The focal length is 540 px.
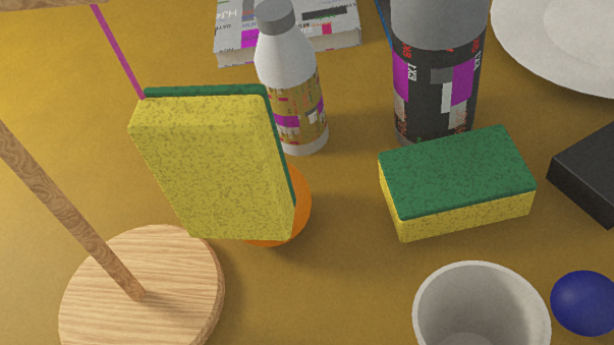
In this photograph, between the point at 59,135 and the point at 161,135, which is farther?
the point at 59,135

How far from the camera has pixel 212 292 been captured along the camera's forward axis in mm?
414

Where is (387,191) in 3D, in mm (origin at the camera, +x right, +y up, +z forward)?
(64, -16, 437)

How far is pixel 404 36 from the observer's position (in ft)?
1.297

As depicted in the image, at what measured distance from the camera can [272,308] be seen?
41.3cm

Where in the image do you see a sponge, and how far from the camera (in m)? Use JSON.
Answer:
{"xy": [455, 183], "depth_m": 0.414}

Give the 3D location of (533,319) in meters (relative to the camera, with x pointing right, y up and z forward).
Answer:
(0.130, -0.084, 0.314)

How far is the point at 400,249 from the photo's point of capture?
42.9 cm

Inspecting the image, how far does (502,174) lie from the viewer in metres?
0.413

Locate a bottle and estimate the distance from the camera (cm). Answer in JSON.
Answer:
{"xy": [290, 77], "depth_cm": 43.3}

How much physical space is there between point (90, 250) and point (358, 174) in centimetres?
23.4

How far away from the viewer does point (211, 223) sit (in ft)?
0.925

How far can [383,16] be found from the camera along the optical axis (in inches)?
23.74

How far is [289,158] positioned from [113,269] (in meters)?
0.194

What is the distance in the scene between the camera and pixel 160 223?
18.95 inches

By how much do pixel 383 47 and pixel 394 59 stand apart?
6.39 inches

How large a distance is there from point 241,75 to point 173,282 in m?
0.257
